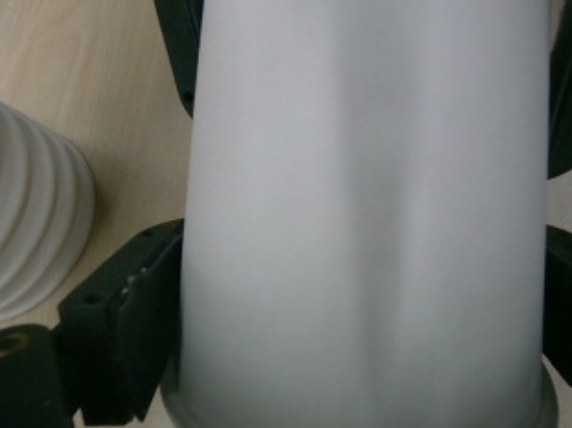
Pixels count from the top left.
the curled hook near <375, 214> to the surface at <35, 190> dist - no curled hook in view
pixel of the cup - <361, 215>
the surface at <170, 39> range from camera - 8.8cm
